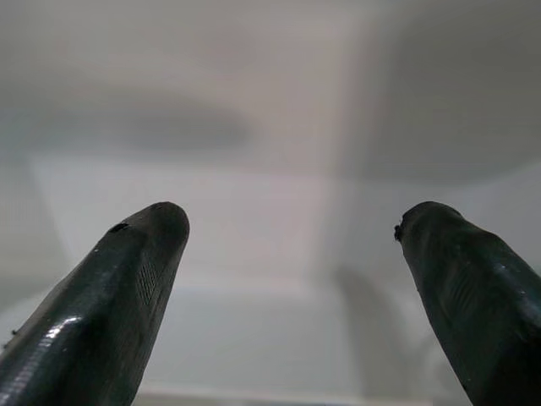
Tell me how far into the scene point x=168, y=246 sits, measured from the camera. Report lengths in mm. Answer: 81 millimetres
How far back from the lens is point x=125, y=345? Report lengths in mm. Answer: 61 millimetres
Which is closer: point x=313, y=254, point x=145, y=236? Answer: point x=145, y=236
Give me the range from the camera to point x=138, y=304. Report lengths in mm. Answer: 65 millimetres
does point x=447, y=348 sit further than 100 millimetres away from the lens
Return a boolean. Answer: false
